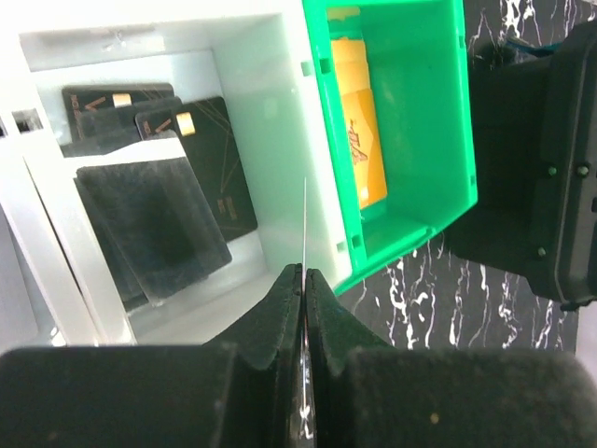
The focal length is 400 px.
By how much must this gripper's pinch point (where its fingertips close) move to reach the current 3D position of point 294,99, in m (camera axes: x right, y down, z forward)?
(-0.003, -0.077, 0.040)

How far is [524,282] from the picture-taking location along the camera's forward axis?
1.670 feet

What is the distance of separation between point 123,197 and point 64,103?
52 millimetres

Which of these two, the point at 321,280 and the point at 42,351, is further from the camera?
the point at 321,280

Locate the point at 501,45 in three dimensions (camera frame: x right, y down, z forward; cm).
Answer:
(20.7, -18.2, 40.4)

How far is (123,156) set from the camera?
0.21 meters

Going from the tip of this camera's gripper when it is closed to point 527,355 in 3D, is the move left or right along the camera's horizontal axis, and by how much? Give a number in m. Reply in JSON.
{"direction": "right", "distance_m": 0.017}

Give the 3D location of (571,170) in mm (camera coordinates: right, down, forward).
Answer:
(198, -39, 285)

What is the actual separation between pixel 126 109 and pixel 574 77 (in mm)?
298

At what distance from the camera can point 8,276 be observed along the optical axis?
19.1cm

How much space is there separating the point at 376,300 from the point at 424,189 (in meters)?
0.11

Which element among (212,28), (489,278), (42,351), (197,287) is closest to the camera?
(42,351)

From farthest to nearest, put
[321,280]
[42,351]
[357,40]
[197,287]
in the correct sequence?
1. [357,40]
2. [197,287]
3. [321,280]
4. [42,351]

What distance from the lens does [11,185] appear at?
5.05 inches

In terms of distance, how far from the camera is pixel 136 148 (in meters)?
0.21

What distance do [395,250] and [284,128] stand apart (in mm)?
136

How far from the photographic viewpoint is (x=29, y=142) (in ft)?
0.42

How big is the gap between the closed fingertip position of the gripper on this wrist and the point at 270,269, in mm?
122

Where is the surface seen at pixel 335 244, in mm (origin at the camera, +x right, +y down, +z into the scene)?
(19, 10, 209)

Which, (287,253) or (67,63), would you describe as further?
(287,253)

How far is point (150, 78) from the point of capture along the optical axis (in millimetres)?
216

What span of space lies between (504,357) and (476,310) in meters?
0.46

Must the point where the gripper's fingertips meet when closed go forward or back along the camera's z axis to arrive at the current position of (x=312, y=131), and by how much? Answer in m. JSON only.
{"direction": "forward", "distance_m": 0.041}

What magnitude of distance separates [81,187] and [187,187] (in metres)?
0.05

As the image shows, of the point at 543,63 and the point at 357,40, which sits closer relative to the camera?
the point at 357,40

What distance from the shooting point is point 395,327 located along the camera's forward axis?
0.37 meters

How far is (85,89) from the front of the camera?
0.20 m
